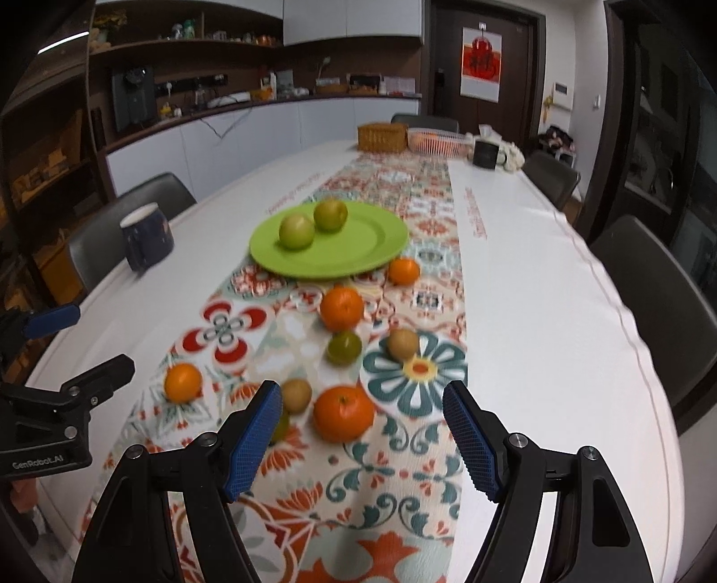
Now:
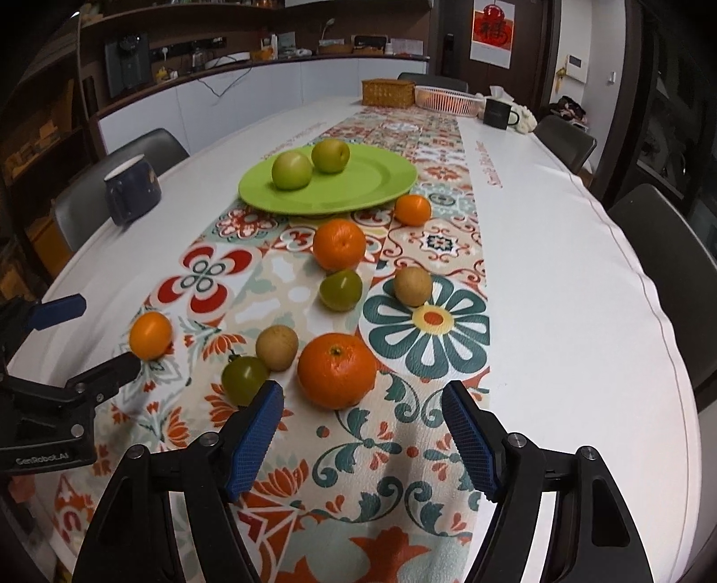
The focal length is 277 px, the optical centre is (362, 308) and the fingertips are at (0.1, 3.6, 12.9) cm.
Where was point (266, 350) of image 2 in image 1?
[287, 398]
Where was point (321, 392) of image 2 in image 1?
[331, 428]
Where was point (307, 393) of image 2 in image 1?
[320, 430]
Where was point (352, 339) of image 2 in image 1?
[354, 389]
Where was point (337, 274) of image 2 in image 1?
[341, 335]
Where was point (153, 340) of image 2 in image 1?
[186, 386]
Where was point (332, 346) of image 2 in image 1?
[339, 395]
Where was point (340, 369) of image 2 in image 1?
[346, 413]
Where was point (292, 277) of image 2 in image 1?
[302, 334]
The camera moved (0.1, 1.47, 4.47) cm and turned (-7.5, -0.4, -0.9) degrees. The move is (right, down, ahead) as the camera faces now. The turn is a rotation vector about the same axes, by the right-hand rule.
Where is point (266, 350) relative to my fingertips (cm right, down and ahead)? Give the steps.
In image 1: (287, 398)
Lens distortion: small
Corrected for the turn = (287, 398) rotated by (7.5, 0.4, 0.9) degrees = (290, 358)
Disparity in x = 290 − 266 = 24 px
Pixels from centre = 290 − 362 = -72 px
Depth = (focal length × move right − pixels from centre × move ahead) ÷ disparity = (277 × 0.1 − (-72) × 4.47) ÷ 24 = (27.7 − (-321.84)) ÷ 24 = 349.54 ÷ 24 = 14.6 cm
Right of the camera ≈ -5.3 cm
Down from the camera ≈ 2.3 cm
From the fingertips = (right, down, depth) − fingertips = (-5.3, 2.3, 14.6) − (0.1, 3.6, 12.9) = (-5.4, -1.3, 1.7) cm
Between the fingers? no
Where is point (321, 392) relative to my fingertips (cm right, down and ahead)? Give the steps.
In image 1: (331, 428)
Lens distortion: too large to triangulate
Estimated depth ≈ 13.0 cm
Right of the camera ≈ -2.0 cm
Down from the camera ≈ 4.1 cm
From the fingertips = (right, down, depth) − fingertips = (-2.0, 4.1, 13.0) − (0.1, 3.6, 12.9) = (-2.1, 0.5, 0.1) cm
Between the fingers? maybe
